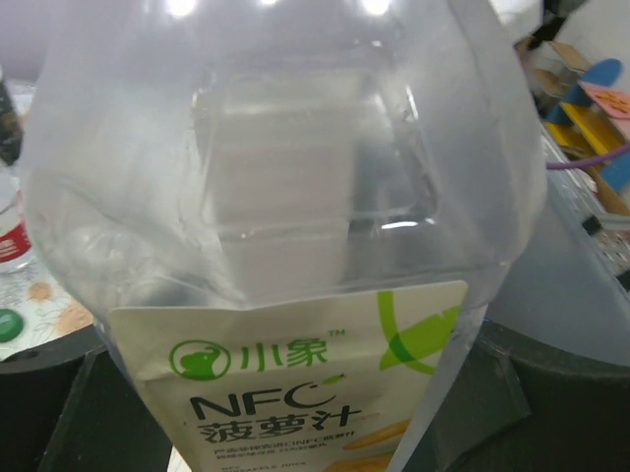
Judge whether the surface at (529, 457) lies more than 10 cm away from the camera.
No
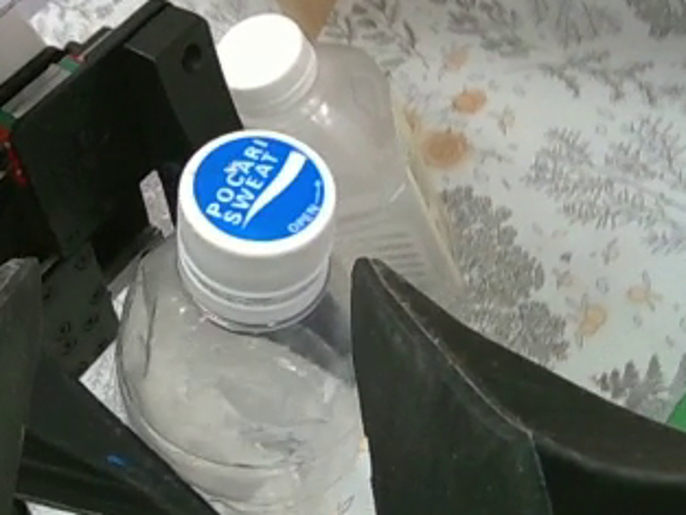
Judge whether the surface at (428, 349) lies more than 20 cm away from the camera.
No
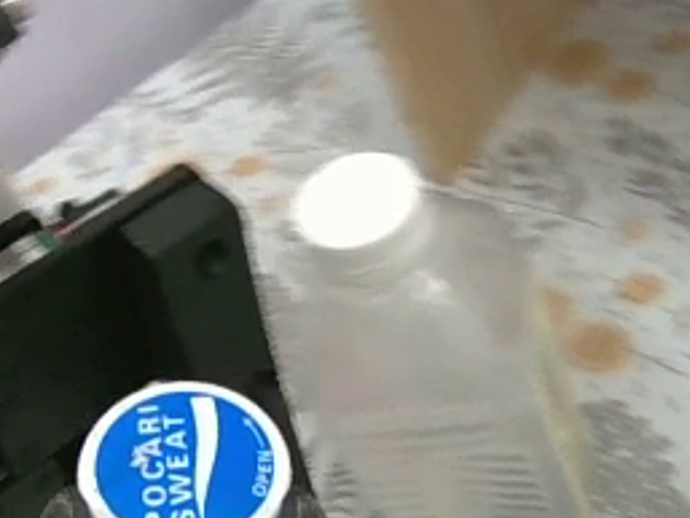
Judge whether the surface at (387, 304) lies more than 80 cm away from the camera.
No
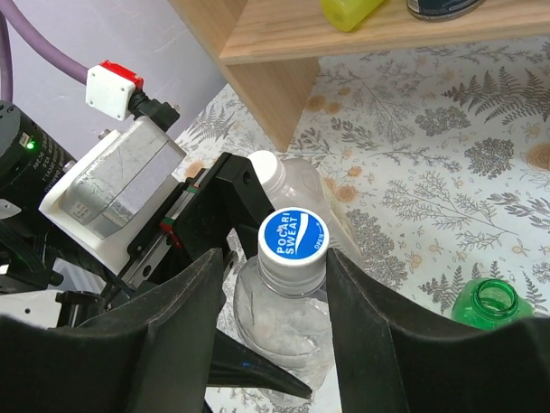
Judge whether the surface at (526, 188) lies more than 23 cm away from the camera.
Yes
